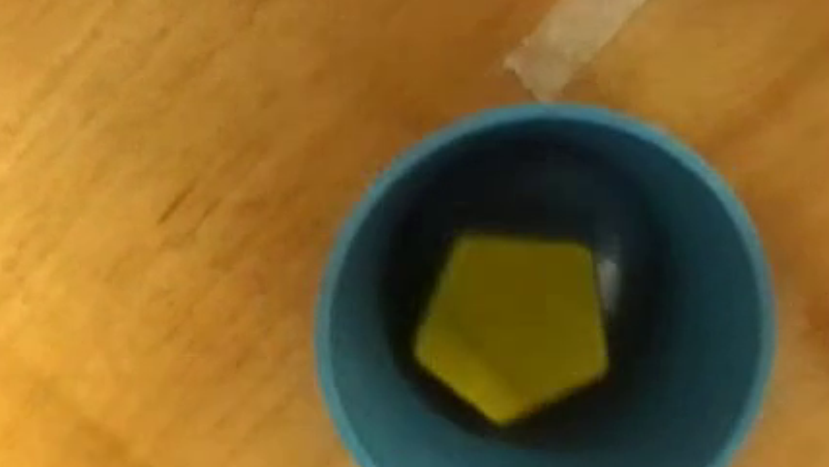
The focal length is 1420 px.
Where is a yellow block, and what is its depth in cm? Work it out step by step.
Pixel: (516, 326)
Edge pixels: (506, 425), (518, 236)
Size in pixels = √((518 - 506)² + (425 - 236)²) = 189 px
Real size ≈ 4.0 cm
Depth = focal length · real size / size in pixels = 1420 · 4.0 / 189 = 30.1 cm
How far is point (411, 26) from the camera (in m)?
0.303
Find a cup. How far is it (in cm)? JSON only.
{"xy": [682, 386], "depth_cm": 27.2}
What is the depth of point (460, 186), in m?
0.306
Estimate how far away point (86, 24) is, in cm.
30.3
